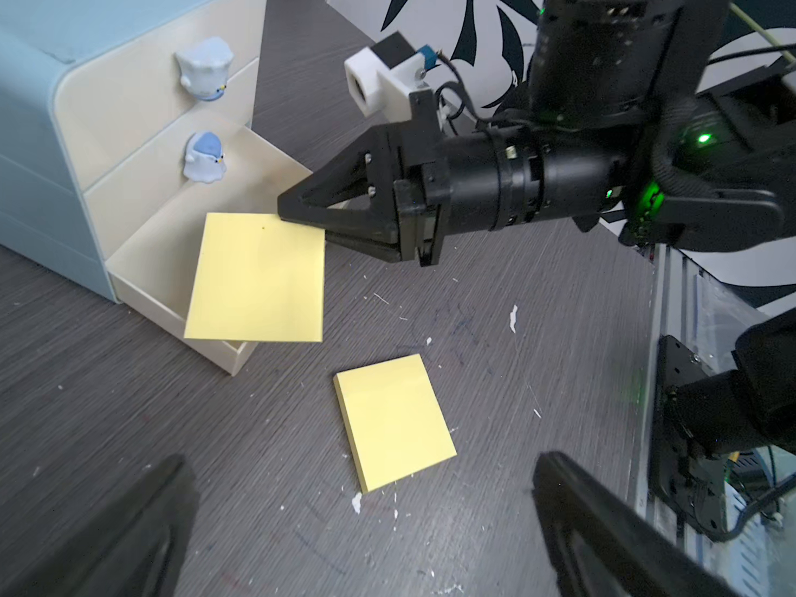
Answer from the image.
Question: How far is the drawer at pixel column 119, row 97 displaced sideways from the gripper fingers in cm? Positive means right.
Answer: -10.8

Question: The drawer at pixel column 119, row 97: does the gripper go up or down in its camera picture to point straight at it?
Answer: up

Question: Along the approach vector, what's the offset from the TCP to the drawer at pixel column 119, row 97 in cm?
Answer: 11.8

